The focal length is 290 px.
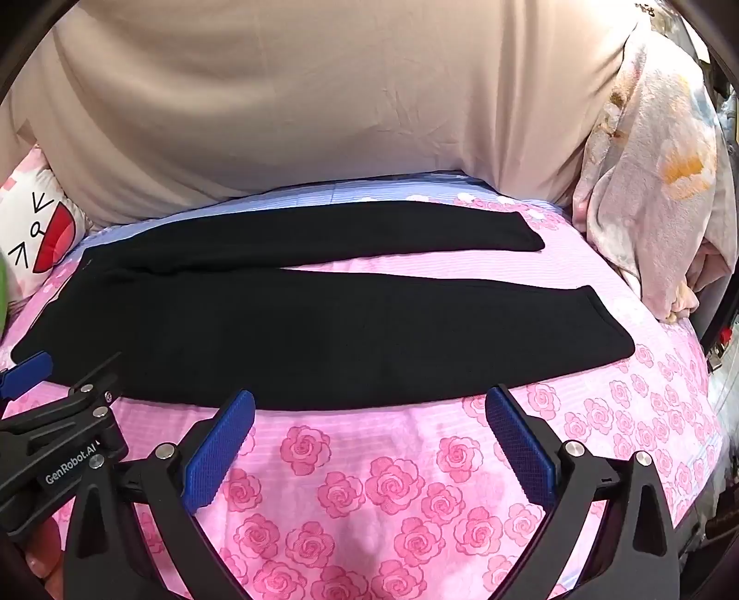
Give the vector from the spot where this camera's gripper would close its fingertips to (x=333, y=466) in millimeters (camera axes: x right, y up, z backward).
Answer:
(-27, -72, -43)

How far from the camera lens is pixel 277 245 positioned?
0.359m

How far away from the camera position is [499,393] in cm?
9.8

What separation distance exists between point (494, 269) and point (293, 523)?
35.3 cm

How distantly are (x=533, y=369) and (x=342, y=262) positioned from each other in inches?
9.90

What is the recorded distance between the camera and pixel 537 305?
279mm

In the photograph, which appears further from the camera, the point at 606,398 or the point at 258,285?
the point at 258,285

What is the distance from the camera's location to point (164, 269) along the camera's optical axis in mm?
319

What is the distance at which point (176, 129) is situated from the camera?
1.069 ft

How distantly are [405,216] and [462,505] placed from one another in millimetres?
392

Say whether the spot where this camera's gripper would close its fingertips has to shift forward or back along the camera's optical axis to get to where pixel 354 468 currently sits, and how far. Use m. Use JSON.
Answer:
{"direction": "forward", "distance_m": 0.043}

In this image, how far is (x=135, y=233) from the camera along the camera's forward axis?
46.4 cm

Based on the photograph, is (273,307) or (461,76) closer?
(273,307)

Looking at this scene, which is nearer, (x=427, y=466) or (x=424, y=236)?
(x=427, y=466)

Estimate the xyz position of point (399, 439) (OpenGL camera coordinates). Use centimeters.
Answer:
(2.1, -9.4, -18.9)

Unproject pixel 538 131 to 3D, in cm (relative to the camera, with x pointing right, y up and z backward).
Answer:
(32.7, 34.6, -40.1)

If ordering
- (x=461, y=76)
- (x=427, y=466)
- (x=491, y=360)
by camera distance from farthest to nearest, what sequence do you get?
(x=461, y=76)
(x=491, y=360)
(x=427, y=466)

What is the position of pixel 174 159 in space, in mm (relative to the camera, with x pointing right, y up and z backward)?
(-370, 282, -384)

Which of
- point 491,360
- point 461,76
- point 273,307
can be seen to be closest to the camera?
point 491,360

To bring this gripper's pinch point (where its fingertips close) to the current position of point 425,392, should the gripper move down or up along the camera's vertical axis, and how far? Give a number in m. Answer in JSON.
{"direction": "down", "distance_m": 0.029}

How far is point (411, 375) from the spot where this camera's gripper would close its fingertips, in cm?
10.1

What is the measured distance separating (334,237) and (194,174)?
0.342 metres

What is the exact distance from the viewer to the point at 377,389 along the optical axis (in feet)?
0.706

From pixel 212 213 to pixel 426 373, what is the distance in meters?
0.519

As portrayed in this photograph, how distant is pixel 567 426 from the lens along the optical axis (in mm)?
182

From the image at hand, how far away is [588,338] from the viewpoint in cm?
24.2

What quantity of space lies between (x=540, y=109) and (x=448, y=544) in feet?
2.089
